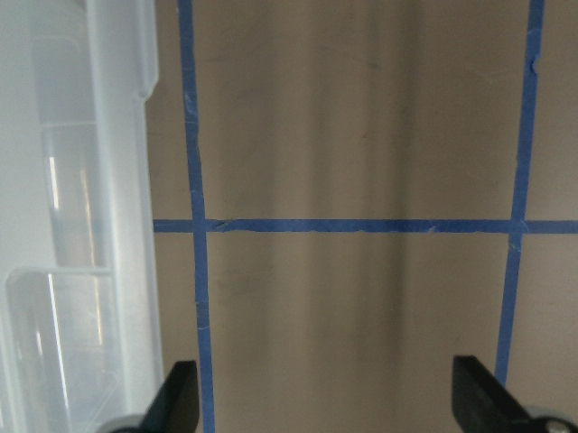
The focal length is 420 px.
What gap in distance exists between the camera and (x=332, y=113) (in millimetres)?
299

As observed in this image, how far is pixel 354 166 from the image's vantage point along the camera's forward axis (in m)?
0.306

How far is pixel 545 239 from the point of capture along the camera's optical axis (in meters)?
0.312

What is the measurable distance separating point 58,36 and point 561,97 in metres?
0.352

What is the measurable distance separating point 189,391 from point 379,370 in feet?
0.789

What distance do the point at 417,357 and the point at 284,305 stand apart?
115mm

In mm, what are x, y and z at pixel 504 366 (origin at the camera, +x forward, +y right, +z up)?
(335, 171, -120)

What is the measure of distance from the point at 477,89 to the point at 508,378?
0.228 m

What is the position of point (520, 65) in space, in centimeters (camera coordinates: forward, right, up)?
(28.7, 15.8, 10.4)

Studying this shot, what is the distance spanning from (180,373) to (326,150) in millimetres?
206

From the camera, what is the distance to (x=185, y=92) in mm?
299

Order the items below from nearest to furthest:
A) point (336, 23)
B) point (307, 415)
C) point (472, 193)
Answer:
1. point (336, 23)
2. point (472, 193)
3. point (307, 415)

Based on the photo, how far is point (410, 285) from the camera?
0.324m

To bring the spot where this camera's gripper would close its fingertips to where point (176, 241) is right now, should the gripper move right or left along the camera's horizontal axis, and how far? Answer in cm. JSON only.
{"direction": "left", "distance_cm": 9.9}

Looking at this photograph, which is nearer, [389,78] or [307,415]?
[389,78]

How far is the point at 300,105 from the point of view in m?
0.298

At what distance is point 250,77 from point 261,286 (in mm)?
156

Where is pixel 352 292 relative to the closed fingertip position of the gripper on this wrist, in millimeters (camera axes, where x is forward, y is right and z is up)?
(167, 36, -2)

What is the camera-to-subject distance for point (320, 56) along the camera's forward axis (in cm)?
29.1

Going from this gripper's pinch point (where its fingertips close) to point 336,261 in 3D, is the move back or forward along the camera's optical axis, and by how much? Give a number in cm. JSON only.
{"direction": "forward", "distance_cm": 16.2}

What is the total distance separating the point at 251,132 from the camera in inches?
11.94

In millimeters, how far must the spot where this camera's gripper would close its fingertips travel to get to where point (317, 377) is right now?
198

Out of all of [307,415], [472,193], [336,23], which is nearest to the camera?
[336,23]

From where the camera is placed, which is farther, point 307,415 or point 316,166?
point 307,415

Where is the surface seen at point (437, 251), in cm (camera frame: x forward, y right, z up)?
(31.7, 11.1, -2.6)

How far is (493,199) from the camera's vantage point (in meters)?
0.307

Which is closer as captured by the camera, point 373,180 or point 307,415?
point 373,180
